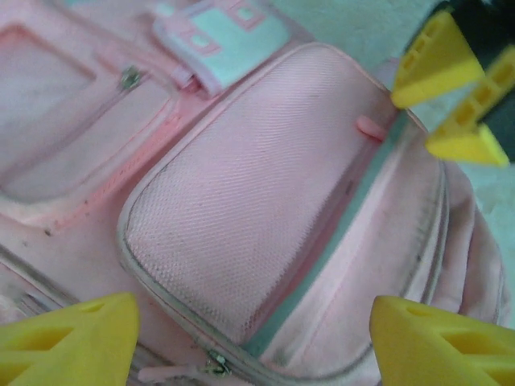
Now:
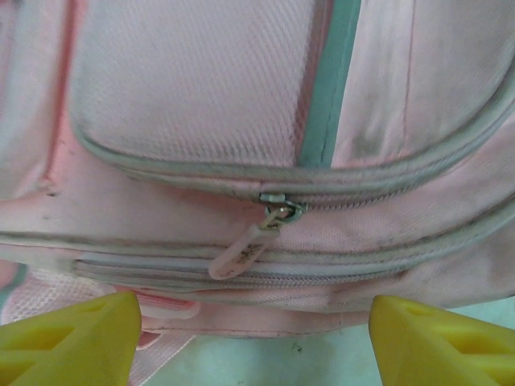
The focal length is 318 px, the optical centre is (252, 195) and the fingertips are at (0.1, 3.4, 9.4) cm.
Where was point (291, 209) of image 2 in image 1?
[223, 370]
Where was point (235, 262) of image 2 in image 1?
[164, 378]
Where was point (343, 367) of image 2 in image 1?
out of view
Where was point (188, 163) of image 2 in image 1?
[182, 304]
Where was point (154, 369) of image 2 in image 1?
out of view
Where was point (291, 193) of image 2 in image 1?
[228, 360]
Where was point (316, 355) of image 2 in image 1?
out of view
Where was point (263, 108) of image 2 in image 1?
[239, 295]
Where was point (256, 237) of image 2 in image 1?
[193, 375]
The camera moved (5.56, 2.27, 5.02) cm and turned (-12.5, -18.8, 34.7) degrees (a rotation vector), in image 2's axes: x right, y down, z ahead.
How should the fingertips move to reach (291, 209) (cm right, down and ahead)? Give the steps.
Match in image 1: (223, 370)
Lens distortion: small
Corrected for the turn = (223, 370) rotated by (12.5, 18.8, -34.7) degrees = (405, 256)
Parallax in x = 405 − 291 = 114 px
Pixels from centre = 405 − 252 = 153 px
Depth = (focal length × move right − pixels from centre × move ahead) / parallax = (318 × 5.56 − 153 × 5.02) / 114 = (1768.08 − 768.06) / 114 = 1000.02 / 114 = 8.8 cm
Right of the camera = (x − centre x) × depth / focal length = (291 − 252) × 8.8 / 318 = 1.1 cm
Down from the camera = (y − centre y) × depth / focal length = (209 − 195) × 8.8 / 318 = 0.4 cm
From the fingertips = (right, down, depth) − fingertips = (1.1, 0.4, 8.8) − (0.1, 3.4, 9.4) = (1.0, -3.0, -0.6) cm
Between the fingers? no
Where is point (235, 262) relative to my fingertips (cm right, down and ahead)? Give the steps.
Match in image 1: (164, 378)
Lens distortion: small
Corrected for the turn = (164, 378) rotated by (12.5, 18.8, -34.7) degrees = (358, 286)
Parallax in x = 358 − 235 = 123 px
Pixels from centre = 358 − 252 = 106 px
Depth = (focal length × move right − pixels from centre × move ahead) / parallax = (318 × 5.56 − 106 × 5.02) / 123 = (1768.08 − 532.12) / 123 = 1235.96 / 123 = 10.0 cm
Right of the camera = (x − centre x) × depth / focal length = (235 − 252) × 10.0 / 318 = -0.5 cm
Down from the camera = (y − centre y) × depth / focal length = (262 − 195) × 10.0 / 318 = 2.1 cm
From the fingertips = (right, down, depth) − fingertips = (-0.5, 2.1, 10.0) − (0.1, 3.4, 9.4) = (-0.6, -1.3, 0.6) cm
Between the fingers? maybe
